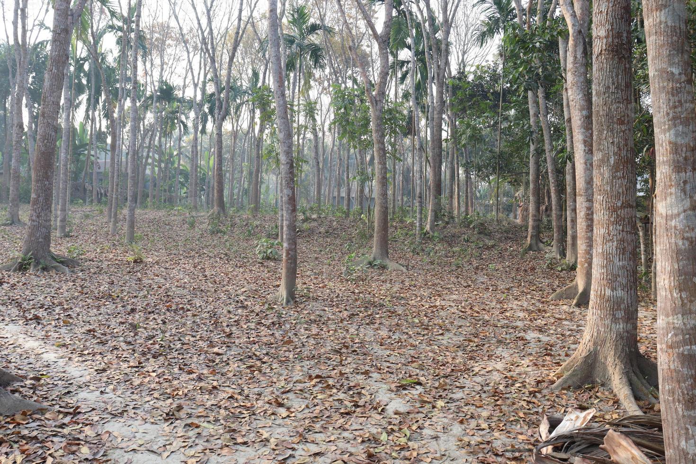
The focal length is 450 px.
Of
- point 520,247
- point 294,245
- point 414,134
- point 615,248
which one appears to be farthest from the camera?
point 414,134

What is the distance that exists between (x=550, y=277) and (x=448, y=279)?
2629 millimetres

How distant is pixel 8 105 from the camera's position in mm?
36594

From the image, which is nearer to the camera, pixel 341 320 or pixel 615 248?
pixel 615 248

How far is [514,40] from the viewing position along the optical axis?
9148 millimetres

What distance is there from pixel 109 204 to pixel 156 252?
23.7ft

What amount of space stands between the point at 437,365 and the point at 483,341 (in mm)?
1283

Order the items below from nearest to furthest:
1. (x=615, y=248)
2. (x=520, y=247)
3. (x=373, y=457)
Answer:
(x=373, y=457), (x=615, y=248), (x=520, y=247)

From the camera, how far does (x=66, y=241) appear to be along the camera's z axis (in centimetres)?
1459

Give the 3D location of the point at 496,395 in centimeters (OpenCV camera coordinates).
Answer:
(154, 169, 464)

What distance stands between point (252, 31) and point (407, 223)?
54.7 feet

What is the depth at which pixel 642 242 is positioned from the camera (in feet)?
31.0

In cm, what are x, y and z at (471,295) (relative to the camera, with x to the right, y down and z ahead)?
(267, 137, 970)

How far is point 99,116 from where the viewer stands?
99.7 feet

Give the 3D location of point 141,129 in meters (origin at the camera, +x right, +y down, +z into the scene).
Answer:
(-15.48, -7.73, 33.66)

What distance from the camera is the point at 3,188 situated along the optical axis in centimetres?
2670

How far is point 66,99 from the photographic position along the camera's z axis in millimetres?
16922

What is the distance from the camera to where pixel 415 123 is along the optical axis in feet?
55.6

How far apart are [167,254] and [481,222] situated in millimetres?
11500

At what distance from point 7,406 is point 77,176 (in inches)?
1289

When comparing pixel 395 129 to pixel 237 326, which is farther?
pixel 395 129

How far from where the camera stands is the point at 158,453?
3521 millimetres

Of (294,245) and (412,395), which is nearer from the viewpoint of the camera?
(412,395)
